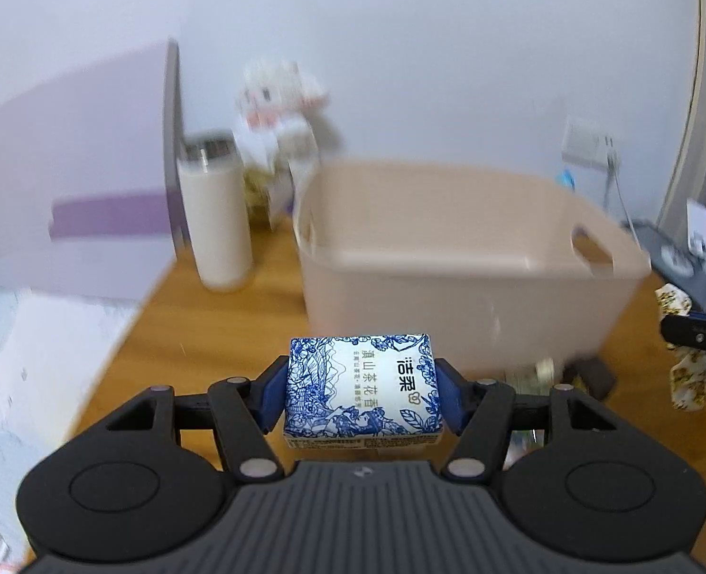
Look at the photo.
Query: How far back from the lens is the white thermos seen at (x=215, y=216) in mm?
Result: Approximately 320 mm.
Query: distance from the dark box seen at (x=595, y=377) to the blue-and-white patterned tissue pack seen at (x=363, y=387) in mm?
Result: Approximately 225 mm.
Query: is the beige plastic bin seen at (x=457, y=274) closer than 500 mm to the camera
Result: Yes.
